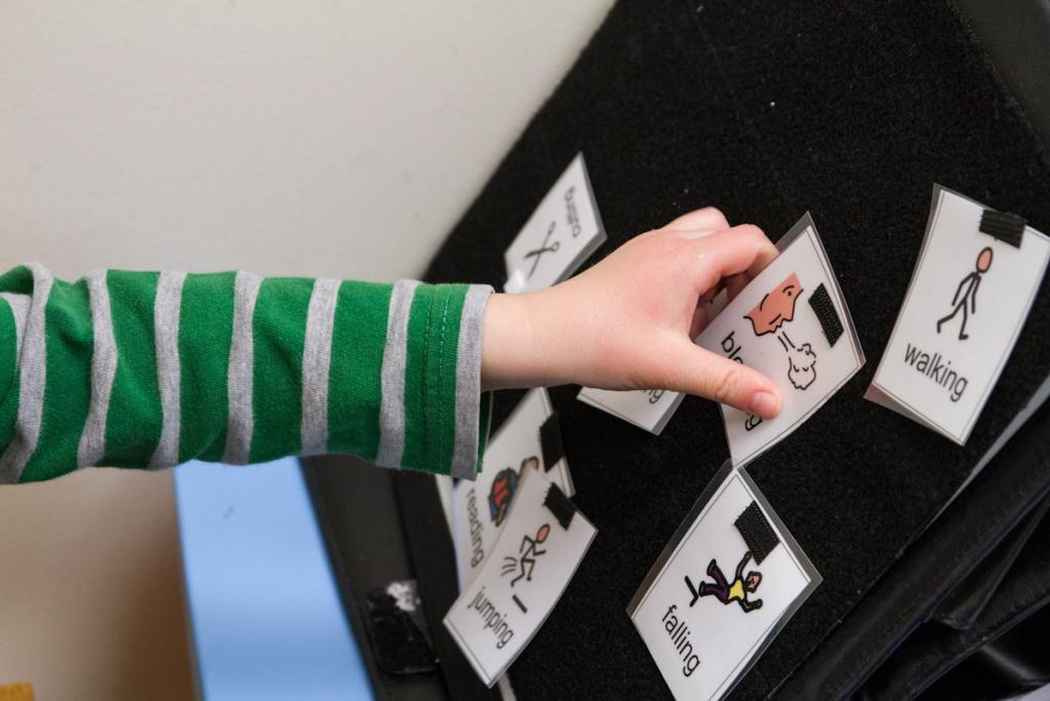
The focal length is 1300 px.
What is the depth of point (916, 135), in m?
0.37
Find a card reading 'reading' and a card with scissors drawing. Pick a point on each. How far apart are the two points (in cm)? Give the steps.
Card reading 'reading': at (507, 479), depth ≈ 48.7 cm
Card with scissors drawing: at (556, 233), depth ≈ 51.8 cm
Offset in the image plane ≈ 9.7 cm
Depth offset = 51.8 - 48.7 = 3.1 cm
Distance = sqrt(offset in the image plane^2 + depth offset^2) = sqrt(9.7^2 + 3.1^2) = 10.2 cm
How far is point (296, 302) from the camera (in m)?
0.42
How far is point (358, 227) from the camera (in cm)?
59.4
